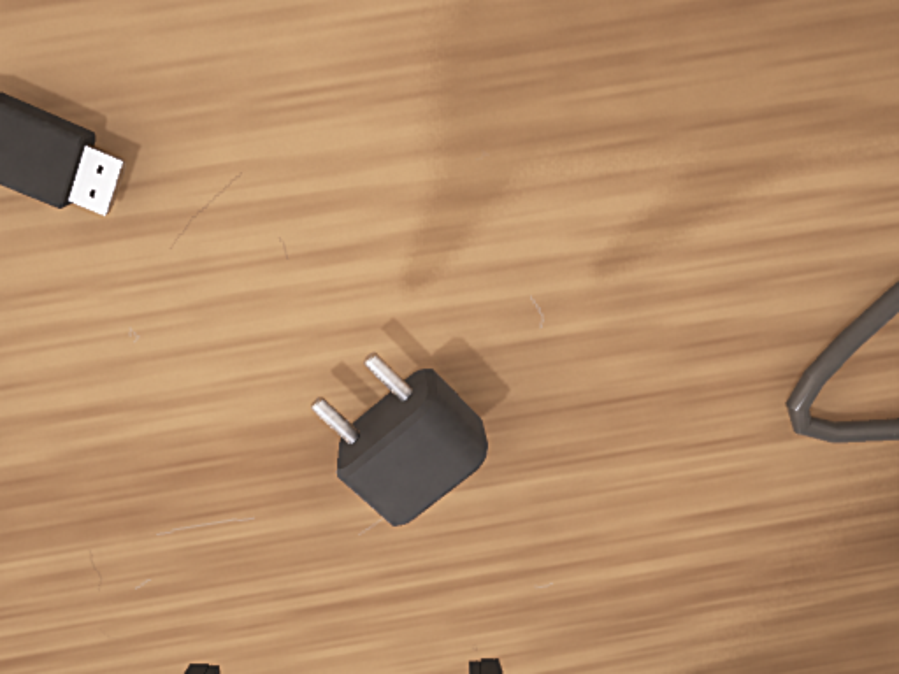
left-right and up-down from the tool axis to the charger at (406, 443) (millimetres; positive means left and up) = -6, 0
sideways move to the spot at pixel (208, 267) (millimetres; use signs: + is left) = 46
the plug at (55, 158) left/right of gripper = left
Vertical direction from the gripper's centerline to the plug at (55, 158) in wrist view = up
required gripper move to reach the spot at pixel (230, 137) (millimetres; use signs: + is left and up and forward) = 36, 73, 96
wrist frame vert delta from the tool axis to the spot at pixel (208, 267) (millimetres; use signs: + is up) = 40
